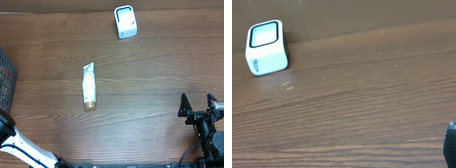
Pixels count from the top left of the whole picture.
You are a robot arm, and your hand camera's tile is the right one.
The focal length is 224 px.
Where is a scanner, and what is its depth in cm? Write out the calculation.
Position in the image: (266, 48)
Endpoints: (245, 51), (285, 44)
Apparent size = √((285 − 245)² + (51 − 44)²) = 41 px
Physical size ≈ 9.2 cm
Depth = focal length × physical size ÷ apparent size = 224 × 9.2 ÷ 41 = 50.3 cm
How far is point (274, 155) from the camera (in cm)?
31.0
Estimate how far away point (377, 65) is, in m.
0.45
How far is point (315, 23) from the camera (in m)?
0.62
